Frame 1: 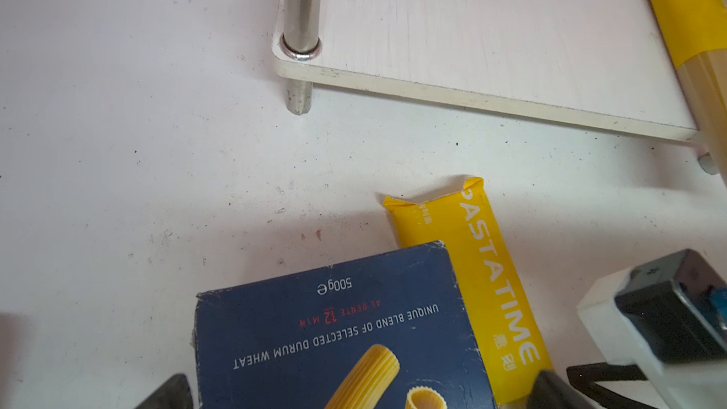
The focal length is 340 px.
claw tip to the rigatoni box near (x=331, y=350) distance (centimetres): 8.1
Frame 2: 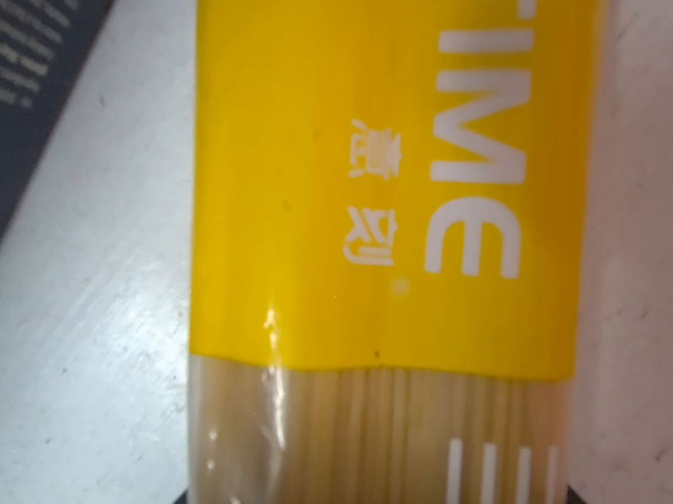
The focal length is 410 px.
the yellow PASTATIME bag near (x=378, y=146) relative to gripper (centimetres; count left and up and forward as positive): -0.3, 7.2, 0.7
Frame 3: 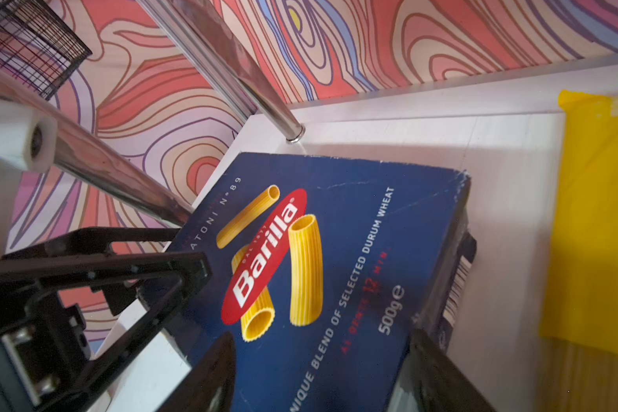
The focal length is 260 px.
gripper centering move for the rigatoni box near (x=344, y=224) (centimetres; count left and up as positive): -1.6, 1.0
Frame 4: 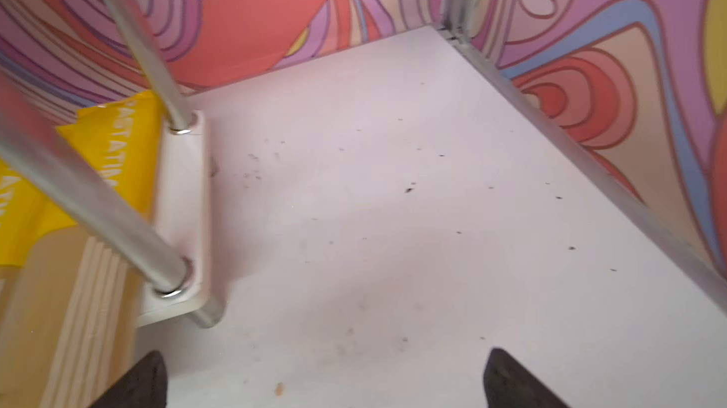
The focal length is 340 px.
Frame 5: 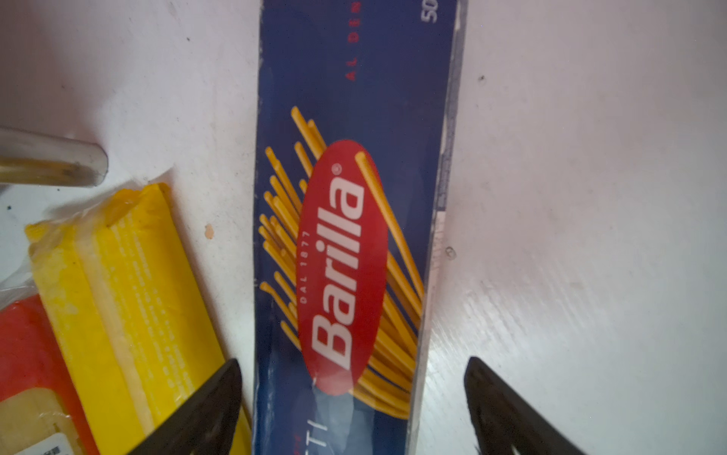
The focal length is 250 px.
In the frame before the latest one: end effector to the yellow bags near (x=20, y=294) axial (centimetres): 9.4
